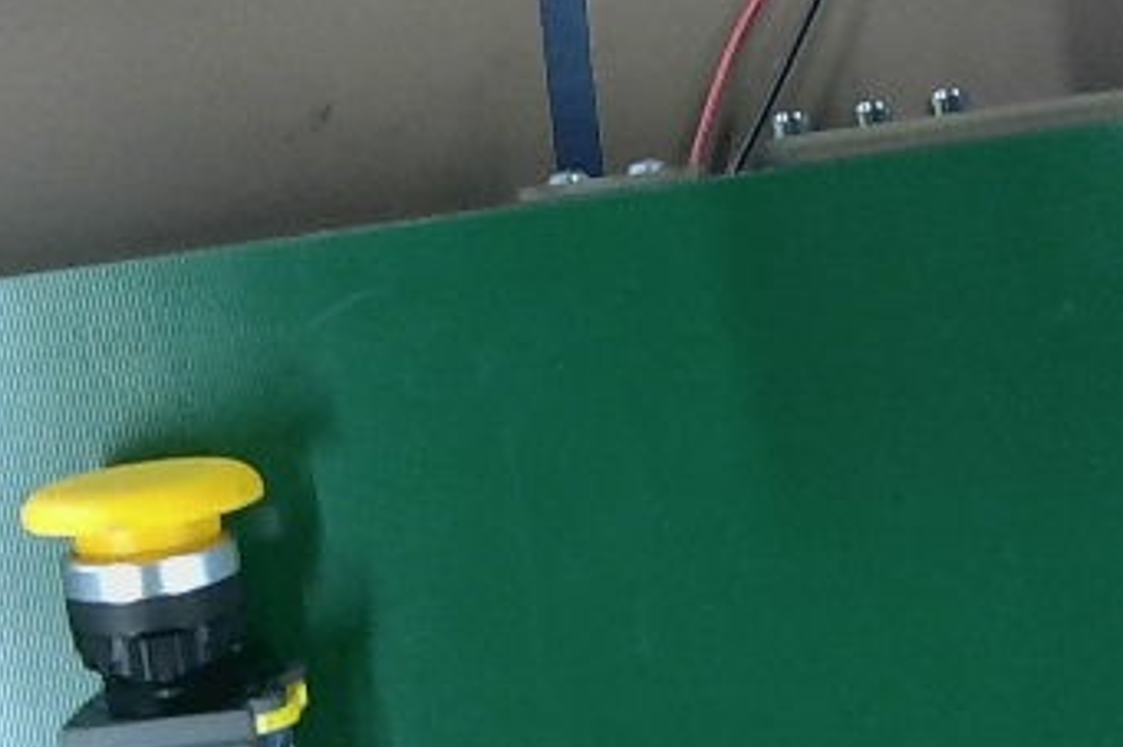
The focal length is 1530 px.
Q: Length of the yellow-capped button located at (149, 511)? Use a full sentence.
A: Physically, the yellow-capped button located at (149, 511) is about 1.6 inches in length.
Q: What would you say the width of the yellow-capped button located at (149, 511) is? Use a full sentence.
A: The yellow-capped button located at (149, 511) is roughly 0.7 inches across.
Q: How much distance separates the camera from the yellow-capped button located at (149, 511)? Use a full sentence.
A: The yellow-capped button located at (149, 511) appears at a camera distance of 10.1 inches.
